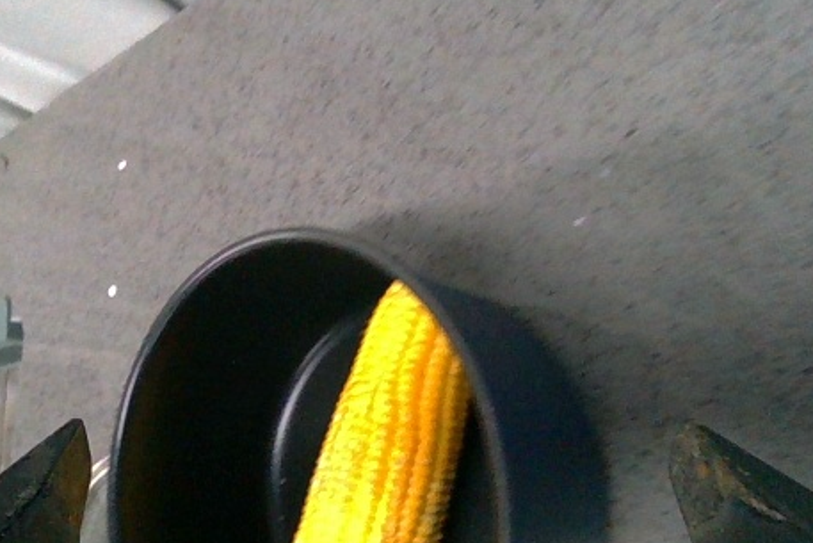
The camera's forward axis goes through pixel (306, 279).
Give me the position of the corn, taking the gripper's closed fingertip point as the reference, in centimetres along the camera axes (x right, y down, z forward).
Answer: (1.2, 6.3, 13.4)
